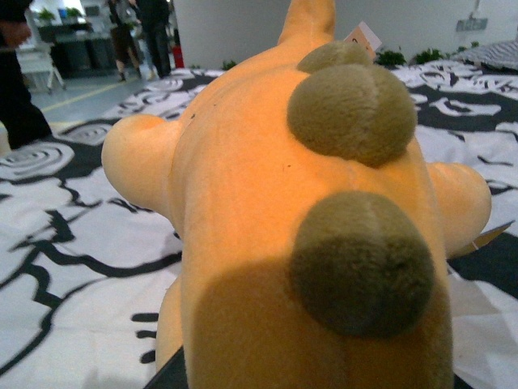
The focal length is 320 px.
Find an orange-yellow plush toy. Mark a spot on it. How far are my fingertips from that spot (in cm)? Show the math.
Where the fingertips would meet: pixel (284, 270), depth ≈ 10.0 cm
Orange-yellow plush toy: pixel (312, 215), depth ≈ 5.5 cm
Forward = object depth − fingertip depth = 5.5 − 10.0 = -4.5 cm
Right of the fingertips ≈ 0.1 cm
Down from the fingertips ≈ -2.0 cm
Distance = √(forward² + right² + down²) = √((-4.5)² + 0.1² + (-2.0)²) = 4.9 cm
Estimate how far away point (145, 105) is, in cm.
82.9
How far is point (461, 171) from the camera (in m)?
0.144
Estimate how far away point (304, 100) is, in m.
0.067
